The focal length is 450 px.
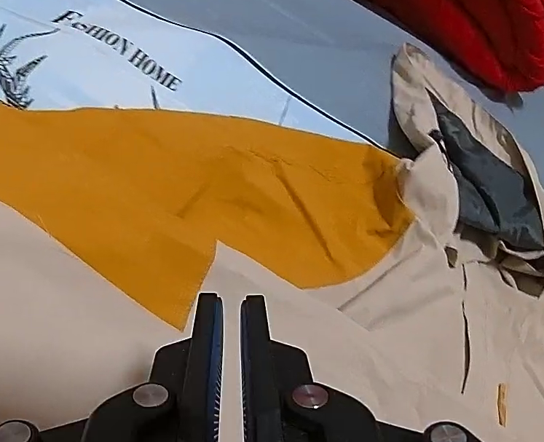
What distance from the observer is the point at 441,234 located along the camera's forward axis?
342 mm

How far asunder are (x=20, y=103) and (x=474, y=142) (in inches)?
16.98

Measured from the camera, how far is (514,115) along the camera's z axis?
0.636 metres

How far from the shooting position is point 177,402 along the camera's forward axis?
0.081 meters

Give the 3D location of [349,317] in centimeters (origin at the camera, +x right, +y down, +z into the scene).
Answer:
(5.2, 6.5, 29.0)

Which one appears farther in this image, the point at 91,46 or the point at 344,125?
the point at 344,125

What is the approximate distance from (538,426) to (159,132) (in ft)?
1.415

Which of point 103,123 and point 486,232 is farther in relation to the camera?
point 486,232

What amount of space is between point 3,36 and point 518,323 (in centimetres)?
51.6

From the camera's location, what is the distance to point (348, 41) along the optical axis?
499 millimetres

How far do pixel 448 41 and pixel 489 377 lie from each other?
18.53 inches

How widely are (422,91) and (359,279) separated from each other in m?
0.273

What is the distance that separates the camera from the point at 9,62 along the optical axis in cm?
28.0

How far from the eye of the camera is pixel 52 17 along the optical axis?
317 mm

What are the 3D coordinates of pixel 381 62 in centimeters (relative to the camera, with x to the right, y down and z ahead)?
(13.7, -19.1, 51.1)

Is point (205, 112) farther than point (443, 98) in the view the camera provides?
No

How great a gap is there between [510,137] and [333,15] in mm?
260

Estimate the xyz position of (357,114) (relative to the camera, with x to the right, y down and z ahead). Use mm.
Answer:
(88, -106, 436)

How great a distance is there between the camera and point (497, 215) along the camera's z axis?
0.379 meters

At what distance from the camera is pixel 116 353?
18.8cm

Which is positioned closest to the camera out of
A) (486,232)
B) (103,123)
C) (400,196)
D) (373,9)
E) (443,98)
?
(103,123)

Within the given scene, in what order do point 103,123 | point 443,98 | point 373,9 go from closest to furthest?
point 103,123, point 443,98, point 373,9

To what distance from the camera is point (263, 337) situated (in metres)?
0.104
